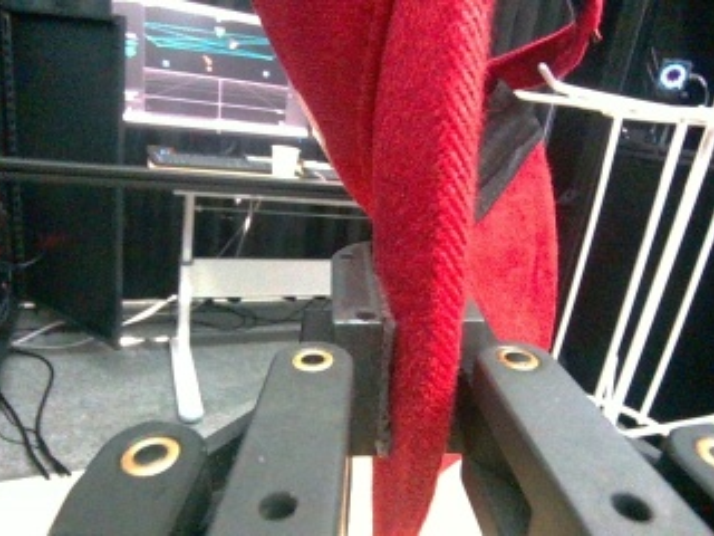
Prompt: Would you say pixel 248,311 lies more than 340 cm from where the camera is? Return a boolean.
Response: false

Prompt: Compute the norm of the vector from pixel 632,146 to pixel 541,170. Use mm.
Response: 1460 mm

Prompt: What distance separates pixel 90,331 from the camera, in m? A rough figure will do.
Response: 1.63 m

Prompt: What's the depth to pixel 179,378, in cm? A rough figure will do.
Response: 151 cm

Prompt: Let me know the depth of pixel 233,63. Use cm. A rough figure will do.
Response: 151 cm

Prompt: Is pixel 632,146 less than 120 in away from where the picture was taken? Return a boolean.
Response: true

